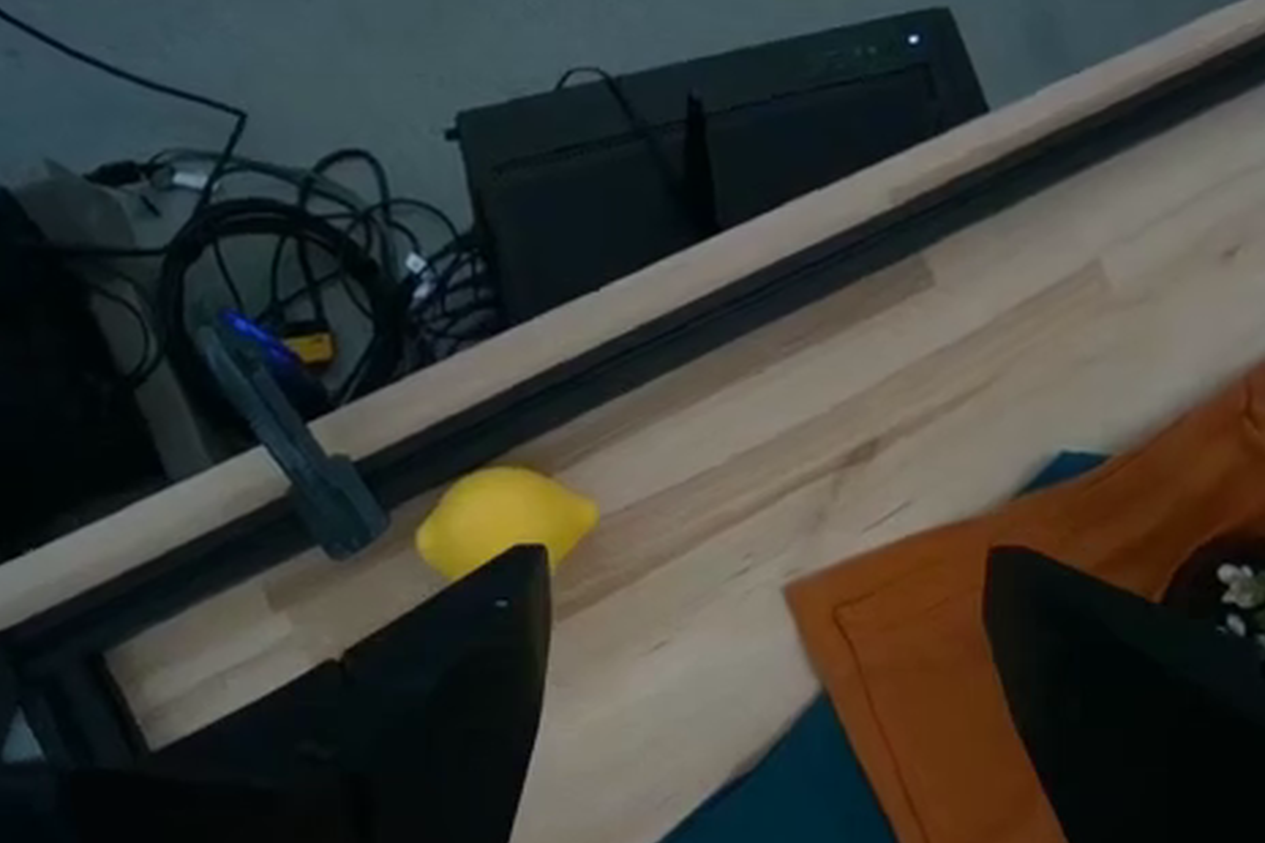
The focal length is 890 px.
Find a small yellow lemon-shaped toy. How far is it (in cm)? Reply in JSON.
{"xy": [508, 506], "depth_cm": 30.3}
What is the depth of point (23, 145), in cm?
107.7
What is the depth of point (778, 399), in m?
0.360
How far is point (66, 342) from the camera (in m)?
0.852
